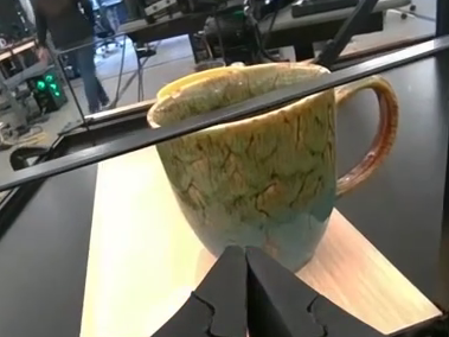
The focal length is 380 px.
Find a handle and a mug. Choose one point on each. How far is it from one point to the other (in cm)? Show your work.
Handle: at (389, 105), depth ~ 21.1 cm
Mug: at (257, 184), depth ~ 18.1 cm
Difference across the image ~ 8.9 cm
Depth difference = 21.1 - 18.1 = 3.0 cm
Total distance = sqrt(difference across the image**2 + depth difference**2) = sqrt(8.9**2 + 3.0**2) = 9.4 cm
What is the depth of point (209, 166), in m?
0.18
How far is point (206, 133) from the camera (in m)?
0.17
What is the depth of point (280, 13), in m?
1.01
